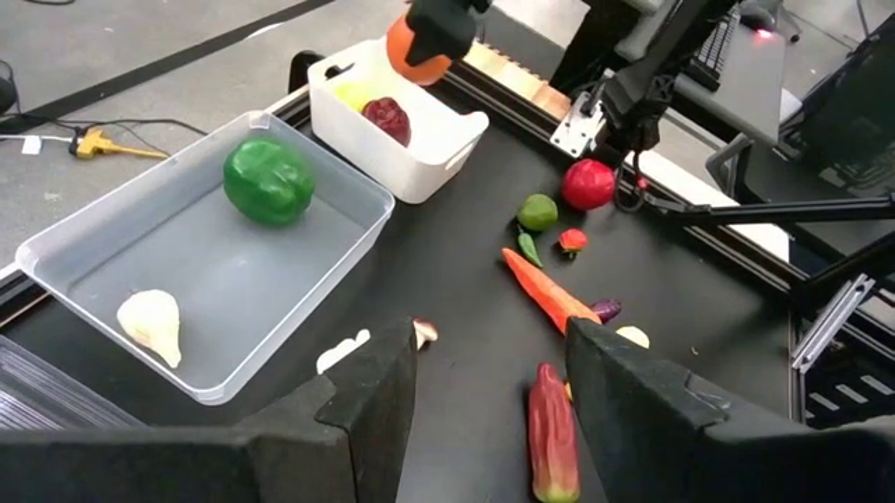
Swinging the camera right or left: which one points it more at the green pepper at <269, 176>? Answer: left
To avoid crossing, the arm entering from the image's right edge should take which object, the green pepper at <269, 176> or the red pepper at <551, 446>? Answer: the red pepper
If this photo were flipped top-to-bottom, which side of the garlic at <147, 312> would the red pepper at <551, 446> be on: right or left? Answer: right
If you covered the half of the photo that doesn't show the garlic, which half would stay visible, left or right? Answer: left
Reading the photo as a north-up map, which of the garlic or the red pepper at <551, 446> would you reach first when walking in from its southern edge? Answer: the red pepper
